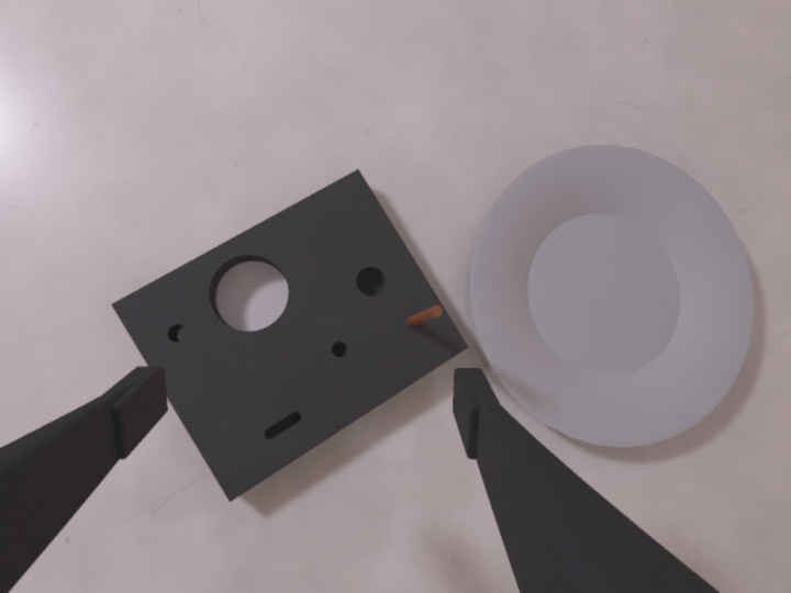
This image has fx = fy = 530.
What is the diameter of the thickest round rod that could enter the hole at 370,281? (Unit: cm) ~1.3 centimetres.
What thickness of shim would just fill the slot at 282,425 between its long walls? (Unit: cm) ~0.5 centimetres.
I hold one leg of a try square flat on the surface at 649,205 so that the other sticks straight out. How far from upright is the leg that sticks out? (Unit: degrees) ~26 degrees.
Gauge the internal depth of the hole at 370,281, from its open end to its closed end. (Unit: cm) ~1.0 centimetres.
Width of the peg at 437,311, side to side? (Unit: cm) ~0.4 centimetres.
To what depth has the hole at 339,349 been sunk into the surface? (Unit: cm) ~0.6 centimetres.
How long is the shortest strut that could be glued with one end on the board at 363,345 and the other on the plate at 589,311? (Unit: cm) ~0.6 centimetres.
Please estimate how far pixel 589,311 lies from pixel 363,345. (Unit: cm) ~11.7 centimetres.
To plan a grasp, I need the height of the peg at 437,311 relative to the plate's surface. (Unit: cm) ~5.4 centimetres.
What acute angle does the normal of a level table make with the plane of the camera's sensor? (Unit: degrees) ~79 degrees.
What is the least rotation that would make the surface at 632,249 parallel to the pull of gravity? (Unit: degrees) ~90 degrees.
